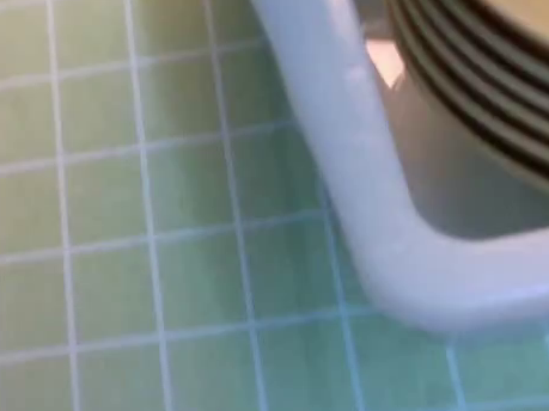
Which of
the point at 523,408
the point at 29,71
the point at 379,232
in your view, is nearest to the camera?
the point at 379,232

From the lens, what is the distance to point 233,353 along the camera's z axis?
1.506ft

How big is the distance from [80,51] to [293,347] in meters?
0.185

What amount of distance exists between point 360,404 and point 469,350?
50 millimetres

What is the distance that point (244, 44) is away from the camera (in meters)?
0.524

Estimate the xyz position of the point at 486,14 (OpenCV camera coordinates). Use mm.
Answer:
(66, -60, 356)

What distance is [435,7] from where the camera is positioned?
374 mm

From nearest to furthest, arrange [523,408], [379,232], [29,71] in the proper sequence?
[379,232] → [523,408] → [29,71]

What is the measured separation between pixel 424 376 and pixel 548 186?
0.335ft

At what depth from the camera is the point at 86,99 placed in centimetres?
51.8

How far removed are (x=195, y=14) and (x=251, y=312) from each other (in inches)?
6.21

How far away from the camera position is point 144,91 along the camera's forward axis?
51.8 cm

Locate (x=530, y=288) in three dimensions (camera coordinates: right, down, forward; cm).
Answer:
(7.0, 2.3, 31.0)

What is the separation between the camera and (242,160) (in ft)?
1.633

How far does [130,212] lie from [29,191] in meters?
0.051

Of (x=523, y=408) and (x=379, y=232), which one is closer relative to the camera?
(x=379, y=232)

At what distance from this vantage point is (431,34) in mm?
383

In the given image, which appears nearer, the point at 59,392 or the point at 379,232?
the point at 379,232

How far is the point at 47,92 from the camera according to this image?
521mm

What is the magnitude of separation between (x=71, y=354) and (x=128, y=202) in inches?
2.97

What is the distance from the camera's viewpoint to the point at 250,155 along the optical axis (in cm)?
49.9

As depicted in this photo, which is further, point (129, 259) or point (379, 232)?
point (129, 259)

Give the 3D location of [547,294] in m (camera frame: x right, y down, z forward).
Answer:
(0.075, 0.025, 0.310)
